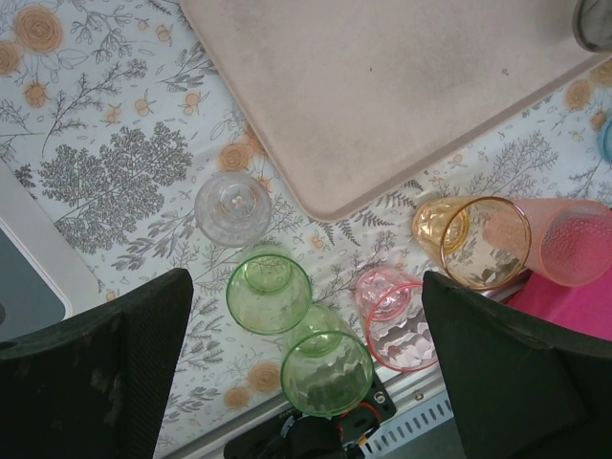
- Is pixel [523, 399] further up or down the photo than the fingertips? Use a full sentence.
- In the photo, pixel [523, 399] appears further down.
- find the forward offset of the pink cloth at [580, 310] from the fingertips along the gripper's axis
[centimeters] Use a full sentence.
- The forward offset of the pink cloth at [580, 310] from the gripper's fingertips along the gripper's axis is 10.8 cm.
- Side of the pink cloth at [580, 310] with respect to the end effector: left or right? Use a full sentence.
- Relative to my fingers, the pink cloth at [580, 310] is on my right.
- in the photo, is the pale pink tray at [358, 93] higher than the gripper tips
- Yes.
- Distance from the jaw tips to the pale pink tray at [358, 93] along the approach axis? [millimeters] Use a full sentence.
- The along-axis distance from the fingertips to the pale pink tray at [358, 93] works out to 259 mm.
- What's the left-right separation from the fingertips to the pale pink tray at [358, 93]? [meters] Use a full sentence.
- The left/right displacement of the pale pink tray at [358, 93] relative to the tool tip is 0.050 m right.
